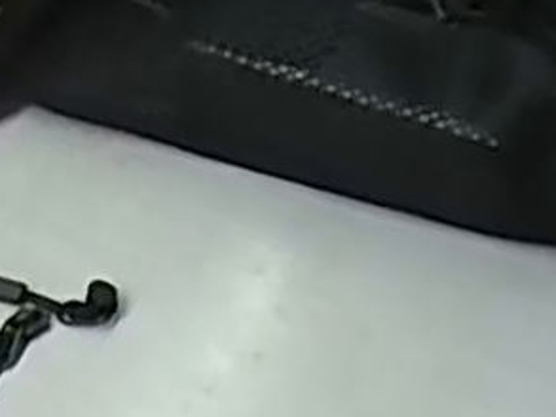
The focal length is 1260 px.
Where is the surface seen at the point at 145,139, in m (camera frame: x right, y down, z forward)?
(-0.051, -0.027, 0.484)

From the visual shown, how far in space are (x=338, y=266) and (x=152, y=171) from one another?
81 mm

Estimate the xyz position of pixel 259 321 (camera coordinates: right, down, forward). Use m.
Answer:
(-0.007, 0.039, 0.438)

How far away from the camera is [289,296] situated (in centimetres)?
44.9

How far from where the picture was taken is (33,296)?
443 mm

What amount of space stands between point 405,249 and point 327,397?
0.068 metres

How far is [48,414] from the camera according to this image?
0.416 m

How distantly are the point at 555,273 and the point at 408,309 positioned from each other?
0.053 meters

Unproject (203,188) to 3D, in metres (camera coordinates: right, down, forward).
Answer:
(-0.028, -0.008, 0.475)

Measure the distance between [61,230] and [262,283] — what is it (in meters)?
0.077

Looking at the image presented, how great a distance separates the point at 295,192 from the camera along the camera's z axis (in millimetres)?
475

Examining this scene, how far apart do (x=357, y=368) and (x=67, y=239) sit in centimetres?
11.5

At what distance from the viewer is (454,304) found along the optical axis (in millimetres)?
446

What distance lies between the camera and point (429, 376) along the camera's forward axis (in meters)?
0.431

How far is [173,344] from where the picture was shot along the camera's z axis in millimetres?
433

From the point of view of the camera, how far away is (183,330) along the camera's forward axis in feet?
1.432

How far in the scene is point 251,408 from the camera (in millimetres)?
418
